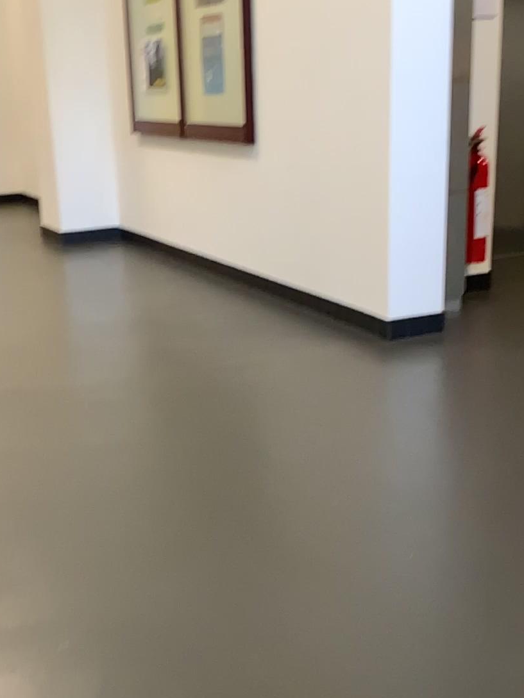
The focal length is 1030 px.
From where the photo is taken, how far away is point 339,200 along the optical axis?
15.6ft

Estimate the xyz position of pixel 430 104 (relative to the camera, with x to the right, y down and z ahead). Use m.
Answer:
(0.73, -1.06, 4.48)

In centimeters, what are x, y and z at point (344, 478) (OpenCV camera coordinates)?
(25, 39, 308)

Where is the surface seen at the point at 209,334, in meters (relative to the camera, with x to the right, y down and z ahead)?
(-0.24, -0.07, 4.76)

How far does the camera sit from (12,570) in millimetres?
2540

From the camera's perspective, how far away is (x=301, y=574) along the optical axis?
2490 millimetres

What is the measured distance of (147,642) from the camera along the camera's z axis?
7.23 ft

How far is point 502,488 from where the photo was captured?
9.76 feet

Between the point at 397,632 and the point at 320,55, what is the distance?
3.18m

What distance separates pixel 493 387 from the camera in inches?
153

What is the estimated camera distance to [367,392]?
153 inches

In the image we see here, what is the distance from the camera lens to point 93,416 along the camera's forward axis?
12.1 ft

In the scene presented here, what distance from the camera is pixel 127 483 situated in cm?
309
